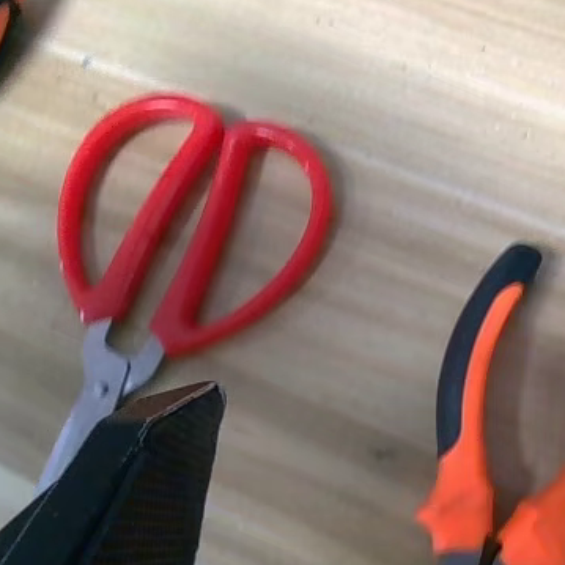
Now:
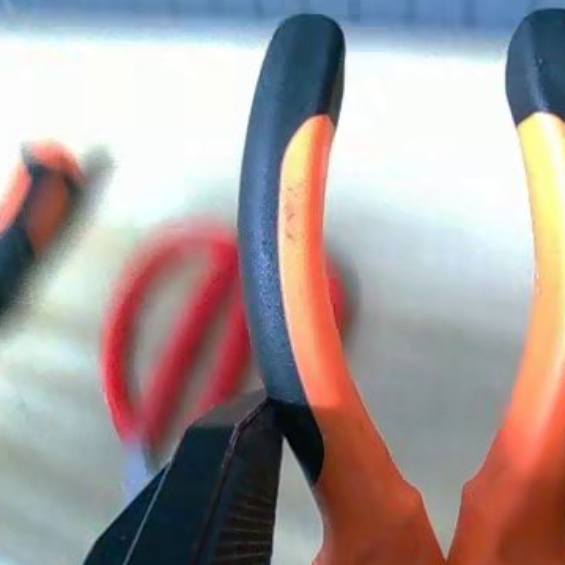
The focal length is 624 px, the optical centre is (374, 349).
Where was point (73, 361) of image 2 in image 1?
[17, 216]
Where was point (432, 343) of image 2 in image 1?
[419, 259]
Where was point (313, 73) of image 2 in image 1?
moved
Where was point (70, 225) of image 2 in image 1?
[14, 57]
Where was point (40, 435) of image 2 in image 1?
out of view
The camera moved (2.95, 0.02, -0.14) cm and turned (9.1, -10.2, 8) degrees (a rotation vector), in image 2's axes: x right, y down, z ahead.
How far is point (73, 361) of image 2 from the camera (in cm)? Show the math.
In image 1: (17, 216)
Lens distortion: small
Without the rotation = (17, 216) rotated by (-9.1, 10.2, -8) degrees = (149, 362)
Disparity in x = 149 - 73 = 76 px
Pixels from centre = 149 - 374 = -225 px
Depth = (focal length × move right - pixels from centre × move ahead) / disparity = (624 × 2.95 - (-225) × (-0.14)) / 76 = (1840.8 - 31.5) / 76 = 1809.3 / 76 = 23.8 cm
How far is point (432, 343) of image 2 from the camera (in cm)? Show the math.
In image 1: (419, 259)
Lens distortion: small
Without the rotation = (419, 259) rotated by (-9.1, 10.2, -8) degrees = (526, 344)
Disparity in x = 526 - 432 = 94 px
Pixels from centre = 526 - 374 = 152 px
Depth = (focal length × move right - pixels from centre × move ahead) / disparity = (624 × 2.95 - 152 × (-0.14)) / 94 = (1840.8 - (-21.28)) / 94 = 1862.08 / 94 = 19.8 cm
